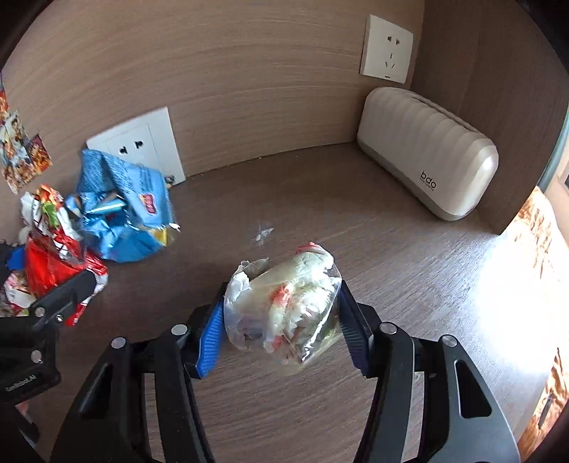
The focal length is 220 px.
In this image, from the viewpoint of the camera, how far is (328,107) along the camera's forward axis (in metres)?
0.221

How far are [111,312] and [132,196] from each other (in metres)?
0.088

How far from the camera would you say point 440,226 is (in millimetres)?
185

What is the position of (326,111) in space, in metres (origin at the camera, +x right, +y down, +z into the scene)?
(0.049, -0.143, 0.224)

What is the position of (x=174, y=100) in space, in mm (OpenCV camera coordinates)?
(-97, -118, 150)

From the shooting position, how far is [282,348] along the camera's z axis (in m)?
0.090

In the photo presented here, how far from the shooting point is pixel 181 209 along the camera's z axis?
18.5 centimetres

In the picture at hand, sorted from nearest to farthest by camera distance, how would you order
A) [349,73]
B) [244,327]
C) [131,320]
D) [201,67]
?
[244,327] → [131,320] → [201,67] → [349,73]

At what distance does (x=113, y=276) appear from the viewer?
13.7 centimetres

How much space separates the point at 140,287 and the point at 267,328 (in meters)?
0.109

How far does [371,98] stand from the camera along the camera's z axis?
208mm

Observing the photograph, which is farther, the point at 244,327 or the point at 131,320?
the point at 131,320

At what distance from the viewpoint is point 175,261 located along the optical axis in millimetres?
151

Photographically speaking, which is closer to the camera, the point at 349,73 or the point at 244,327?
the point at 244,327

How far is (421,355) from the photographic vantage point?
0.062 metres

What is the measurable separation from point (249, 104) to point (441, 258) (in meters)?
0.231
